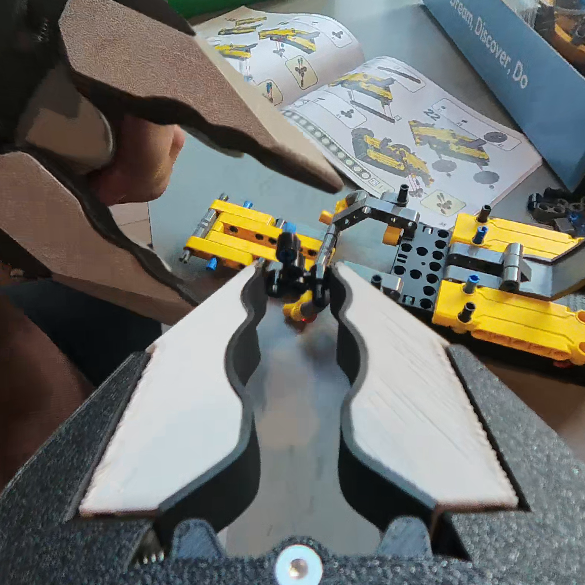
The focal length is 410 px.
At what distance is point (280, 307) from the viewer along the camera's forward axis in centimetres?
22.6

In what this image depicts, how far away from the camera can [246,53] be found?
0.34 metres

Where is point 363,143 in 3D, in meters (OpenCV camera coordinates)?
(0.052, -0.107, 0.296)

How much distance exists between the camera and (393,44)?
1.299ft

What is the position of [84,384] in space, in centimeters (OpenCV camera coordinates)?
(-12.0, 5.4, 23.9)

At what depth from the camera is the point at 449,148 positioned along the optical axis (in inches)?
11.61

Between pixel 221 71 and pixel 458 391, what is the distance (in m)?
0.11

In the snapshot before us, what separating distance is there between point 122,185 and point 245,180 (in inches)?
4.56

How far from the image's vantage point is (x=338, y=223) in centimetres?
23.2

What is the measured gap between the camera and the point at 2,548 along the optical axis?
0.187 feet

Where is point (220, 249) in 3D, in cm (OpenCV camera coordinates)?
(-3.9, -2.3, 22.8)

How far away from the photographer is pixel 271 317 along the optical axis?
22.3 cm

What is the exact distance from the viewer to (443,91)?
0.33 metres

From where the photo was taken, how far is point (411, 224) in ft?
0.71
